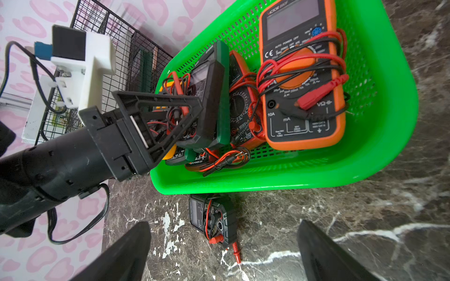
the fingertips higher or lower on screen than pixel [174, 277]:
higher
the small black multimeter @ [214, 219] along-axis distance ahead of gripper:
10.6 cm
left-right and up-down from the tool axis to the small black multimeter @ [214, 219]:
1.5 cm left; 12.4 cm down
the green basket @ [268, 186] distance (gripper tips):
8.7 cm
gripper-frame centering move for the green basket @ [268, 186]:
4.7 cm right; 2.8 cm down
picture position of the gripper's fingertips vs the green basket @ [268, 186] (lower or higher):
lower
